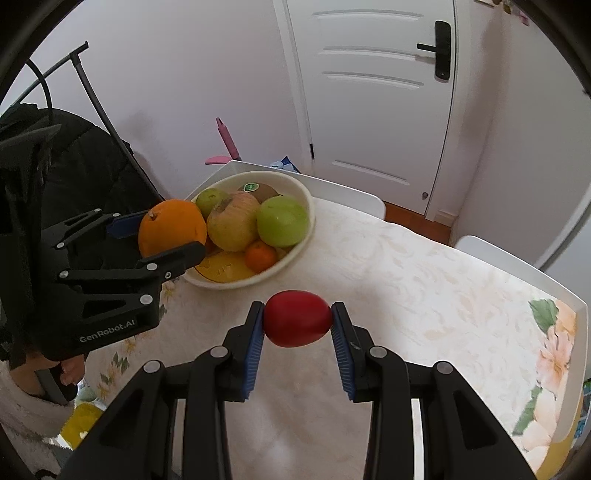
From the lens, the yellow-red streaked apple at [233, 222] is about 23.2 centimetres away.
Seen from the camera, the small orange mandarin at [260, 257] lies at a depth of 23.8 centimetres.
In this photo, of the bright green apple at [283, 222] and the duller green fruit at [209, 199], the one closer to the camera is the bright green apple.
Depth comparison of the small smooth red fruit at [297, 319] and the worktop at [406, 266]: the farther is the worktop.
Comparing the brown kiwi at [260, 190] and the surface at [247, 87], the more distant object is the surface at [247, 87].
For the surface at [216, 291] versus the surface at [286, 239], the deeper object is the surface at [216, 291].
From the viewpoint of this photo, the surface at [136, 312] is 8.8 centimetres away.
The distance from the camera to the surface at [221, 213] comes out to 23.9 centimetres.
